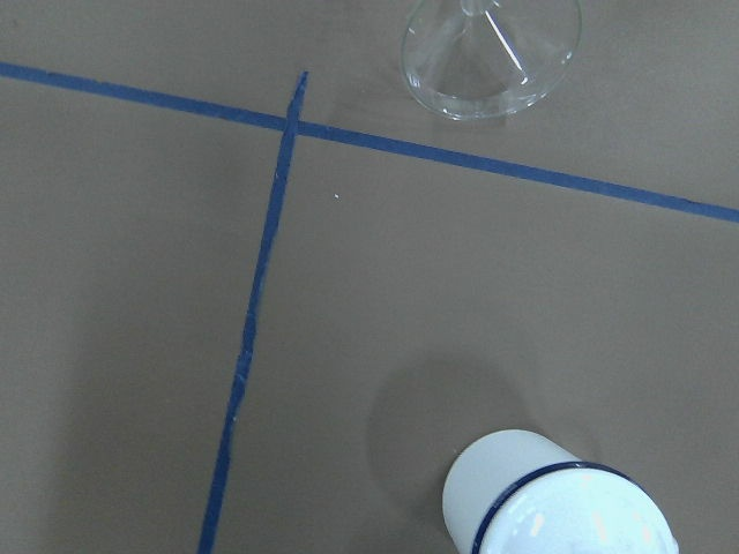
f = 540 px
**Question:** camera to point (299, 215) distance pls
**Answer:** Depth: 37.6 centimeters.

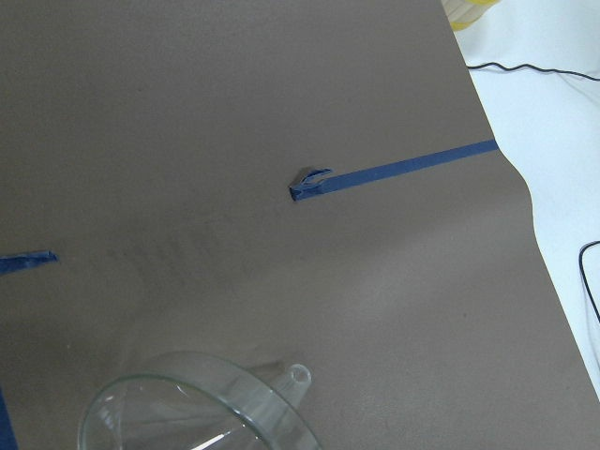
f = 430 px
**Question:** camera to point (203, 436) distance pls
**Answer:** Depth: 21.8 centimeters.

